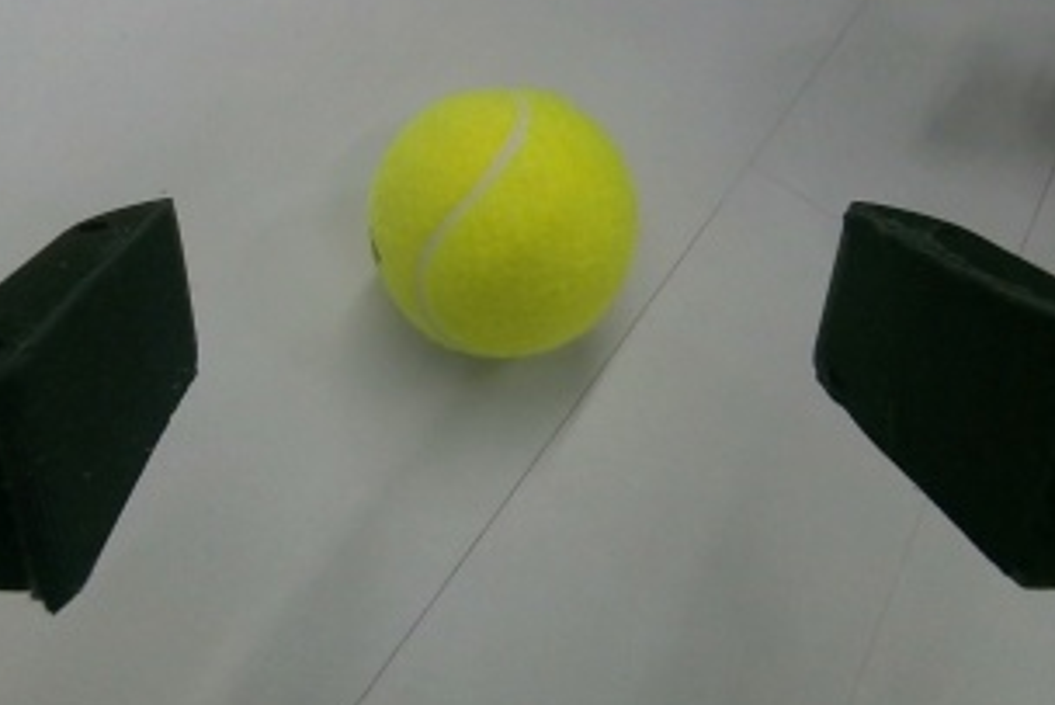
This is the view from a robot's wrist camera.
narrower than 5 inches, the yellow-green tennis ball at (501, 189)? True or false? True
